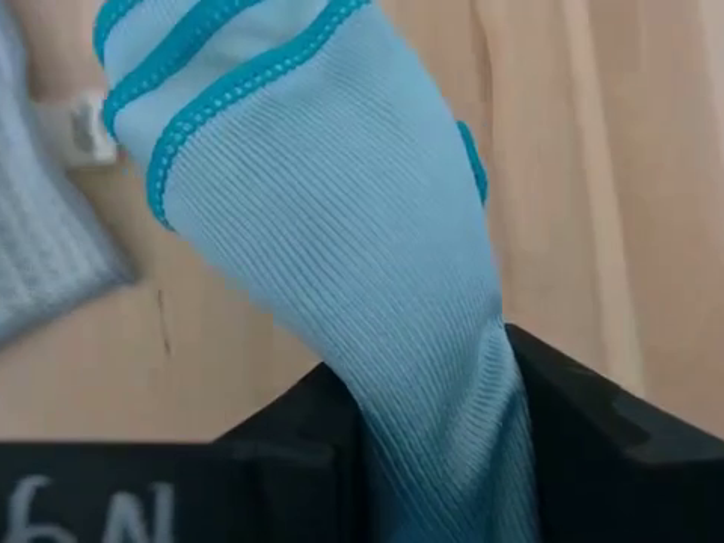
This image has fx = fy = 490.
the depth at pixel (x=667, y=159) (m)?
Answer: 0.18 meters.
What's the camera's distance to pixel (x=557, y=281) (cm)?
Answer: 18 centimeters.
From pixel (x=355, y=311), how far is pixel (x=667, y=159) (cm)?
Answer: 17 centimeters.
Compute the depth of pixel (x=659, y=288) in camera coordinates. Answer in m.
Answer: 0.18 meters.
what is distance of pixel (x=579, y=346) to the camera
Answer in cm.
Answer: 17 centimeters.
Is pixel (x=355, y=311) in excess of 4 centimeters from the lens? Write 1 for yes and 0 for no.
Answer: 1
